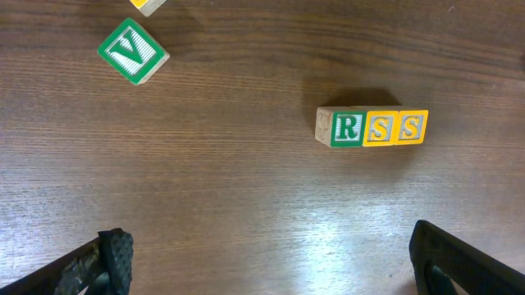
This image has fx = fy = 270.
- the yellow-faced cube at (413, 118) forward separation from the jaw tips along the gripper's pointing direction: 15 centimeters
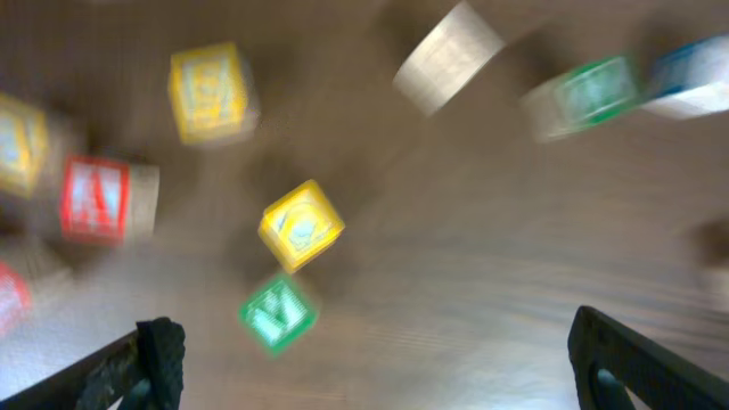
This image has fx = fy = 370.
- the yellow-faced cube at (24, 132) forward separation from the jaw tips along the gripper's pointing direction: 10 centimeters
